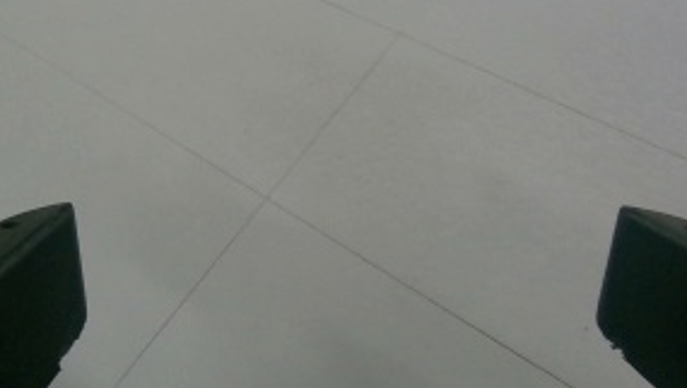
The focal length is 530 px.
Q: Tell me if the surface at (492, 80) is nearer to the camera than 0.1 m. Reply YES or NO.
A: NO.
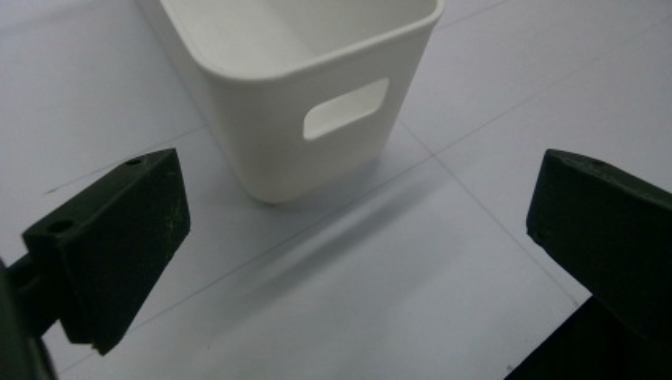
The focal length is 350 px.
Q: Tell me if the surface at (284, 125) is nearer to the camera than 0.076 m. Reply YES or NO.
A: NO.
